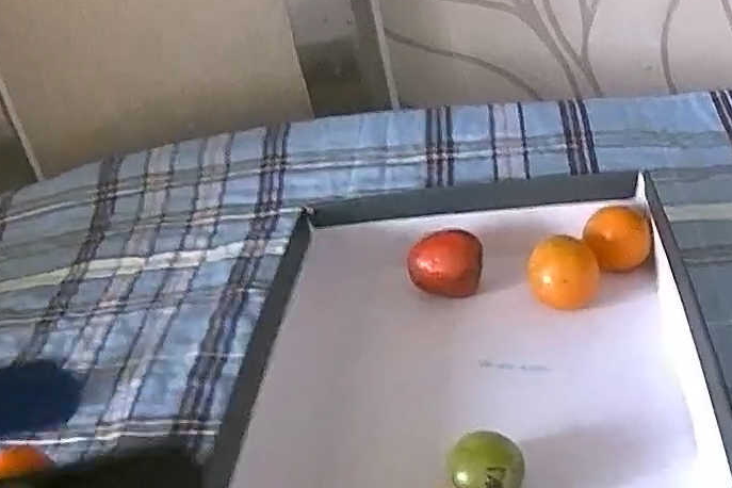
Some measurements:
**Discarding the one that sits higher in the picture, which of the green fruit located at (485, 465) or the red fruit located at (444, 262) is kept?**
the green fruit

**Suppose the image is mirrored so that its top and bottom trade places. Is the green fruit located at (485, 465) then on the left or right side?**
right

**To move the green fruit located at (485, 465) toward the frame edge it is already nearest, should the wrist yaw left or right?**
left

**Would the red fruit located at (444, 262) have a smaller row number than the green fruit located at (485, 465) in an image array where row 0 is the top?**
yes

